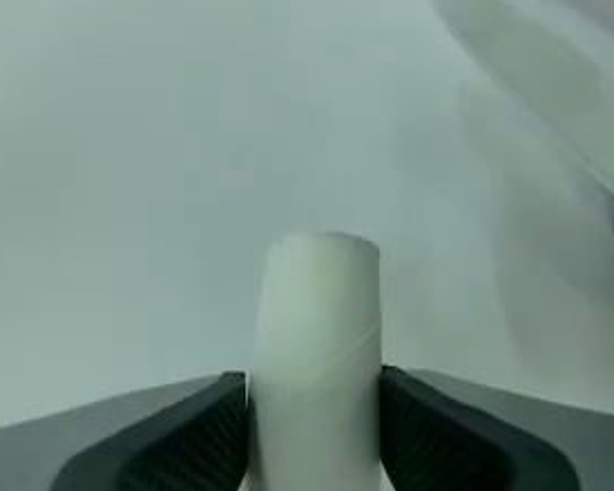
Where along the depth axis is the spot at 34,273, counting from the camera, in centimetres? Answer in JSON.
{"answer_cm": 14.2}

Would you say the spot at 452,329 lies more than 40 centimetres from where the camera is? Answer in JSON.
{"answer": false}

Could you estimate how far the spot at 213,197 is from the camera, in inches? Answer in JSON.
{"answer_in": 7.6}

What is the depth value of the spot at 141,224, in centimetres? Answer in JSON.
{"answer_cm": 17.4}

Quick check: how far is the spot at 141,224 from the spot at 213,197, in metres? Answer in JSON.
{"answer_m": 0.044}

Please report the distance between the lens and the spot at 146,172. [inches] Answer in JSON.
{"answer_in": 7.3}

